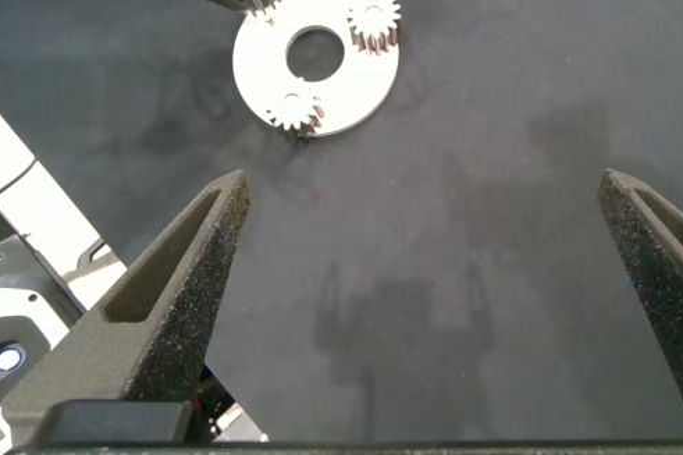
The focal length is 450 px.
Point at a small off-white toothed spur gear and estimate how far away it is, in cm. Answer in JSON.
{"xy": [373, 18], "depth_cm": 35.3}
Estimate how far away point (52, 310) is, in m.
0.403
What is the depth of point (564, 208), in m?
0.343
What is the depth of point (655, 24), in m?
0.360
